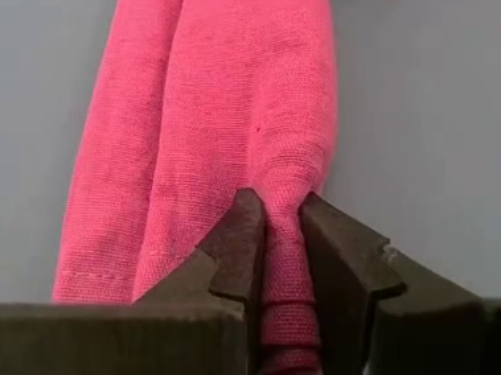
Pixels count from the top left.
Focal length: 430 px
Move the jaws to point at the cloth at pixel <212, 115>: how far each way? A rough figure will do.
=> Roughly 16 mm left and 23 mm up.
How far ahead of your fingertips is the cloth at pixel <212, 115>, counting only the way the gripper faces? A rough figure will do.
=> Around 14 mm forward.
